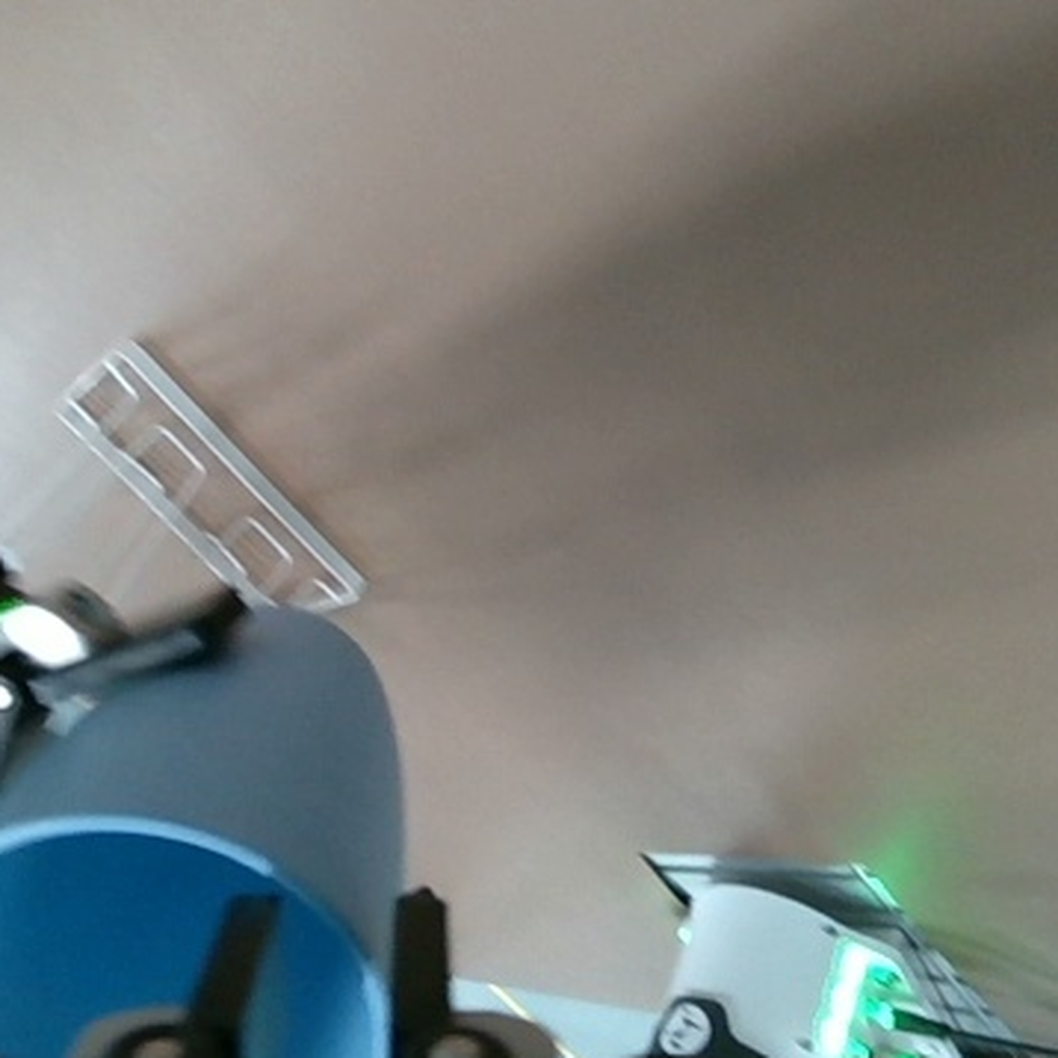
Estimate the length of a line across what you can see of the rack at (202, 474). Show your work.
Real size ≈ 24.0 cm
Edges: (90, 372), (328, 610)
Apparent size = sqrt((328 - 90)^2 + (610 - 372)^2) = 337 px
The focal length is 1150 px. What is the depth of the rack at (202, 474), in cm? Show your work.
Distance = focal length * real size / apparent size = 1150 * 24.0 / 337 = 81.9 cm
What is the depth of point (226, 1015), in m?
0.129
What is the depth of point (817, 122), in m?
0.400
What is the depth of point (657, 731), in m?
0.742
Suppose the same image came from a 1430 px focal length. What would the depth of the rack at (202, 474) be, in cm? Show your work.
Distance = focal length * real size / apparent size = 1430 * 24.0 / 337 = 101.8 cm
